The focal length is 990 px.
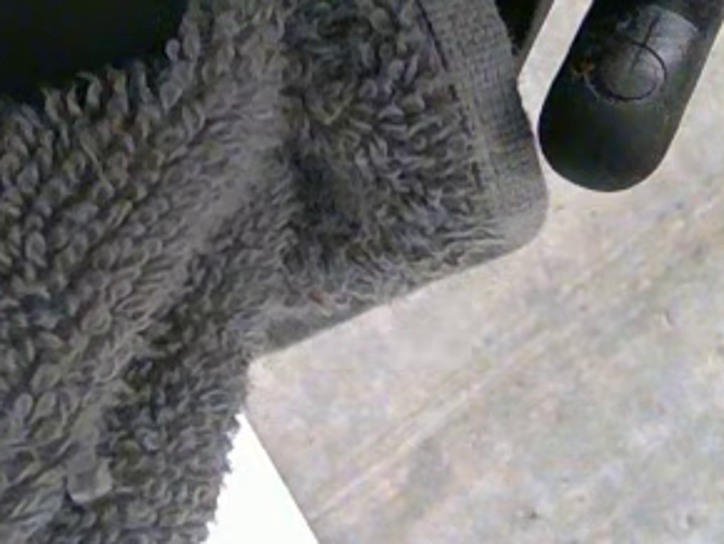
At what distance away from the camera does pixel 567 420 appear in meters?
0.738

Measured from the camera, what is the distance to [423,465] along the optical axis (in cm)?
77.6

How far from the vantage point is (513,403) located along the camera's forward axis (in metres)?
0.756

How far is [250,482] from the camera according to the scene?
2.533 feet

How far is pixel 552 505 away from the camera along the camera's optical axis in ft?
2.403

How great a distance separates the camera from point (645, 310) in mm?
729

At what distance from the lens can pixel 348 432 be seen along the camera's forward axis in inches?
31.72

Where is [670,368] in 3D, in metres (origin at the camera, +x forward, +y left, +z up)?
(0.716, -0.216, -0.066)

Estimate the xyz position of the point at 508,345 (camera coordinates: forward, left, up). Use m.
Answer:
(0.765, -0.110, -0.054)

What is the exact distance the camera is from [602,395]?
28.78 inches

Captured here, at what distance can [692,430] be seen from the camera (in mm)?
703

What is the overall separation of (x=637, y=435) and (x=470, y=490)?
0.424ft

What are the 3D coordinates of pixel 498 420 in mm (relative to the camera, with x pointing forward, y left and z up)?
(759, -101, -109)
